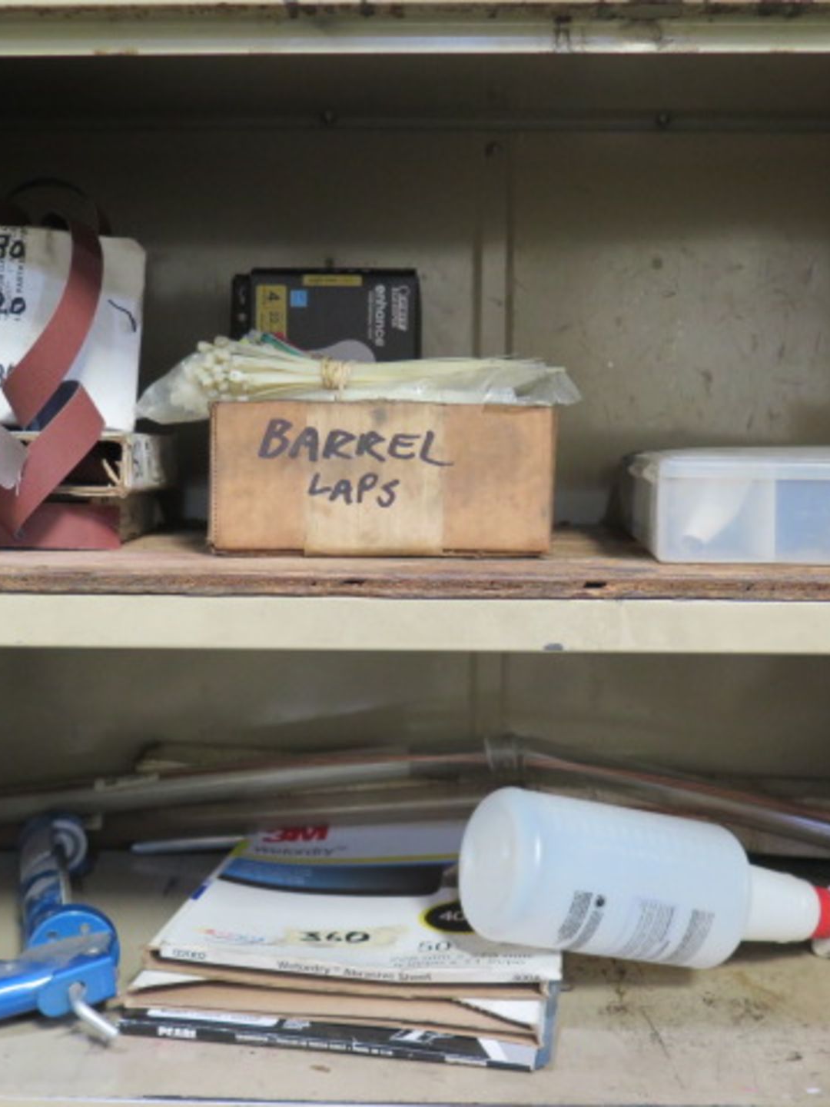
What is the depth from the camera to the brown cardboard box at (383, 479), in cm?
78.0
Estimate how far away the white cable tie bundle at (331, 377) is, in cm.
79.1
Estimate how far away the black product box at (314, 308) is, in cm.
97.7
